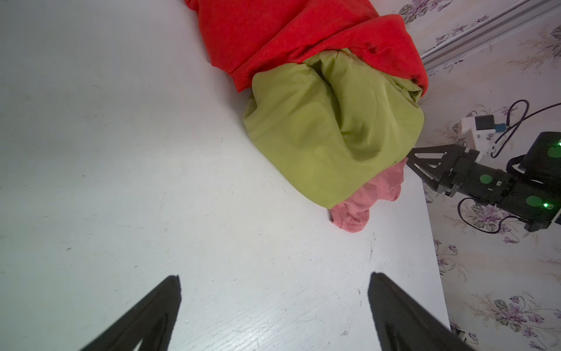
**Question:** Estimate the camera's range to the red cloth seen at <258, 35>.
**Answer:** It's 20.3 cm away.

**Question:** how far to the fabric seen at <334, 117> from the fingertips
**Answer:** Looks like 17.0 cm.

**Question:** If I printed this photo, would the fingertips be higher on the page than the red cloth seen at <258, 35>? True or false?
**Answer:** False.

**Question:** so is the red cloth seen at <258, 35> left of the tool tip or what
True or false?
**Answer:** True.

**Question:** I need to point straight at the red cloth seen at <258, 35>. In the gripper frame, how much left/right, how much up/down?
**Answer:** It's 1.6 cm to the left and 11.5 cm up in the gripper's frame.

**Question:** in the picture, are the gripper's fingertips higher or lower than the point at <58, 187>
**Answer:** The gripper's fingertips are lower in the picture.

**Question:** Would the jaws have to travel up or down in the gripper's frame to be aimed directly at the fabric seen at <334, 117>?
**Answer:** In the tool frame, the vertical direction toward the fabric seen at <334, 117> is up.

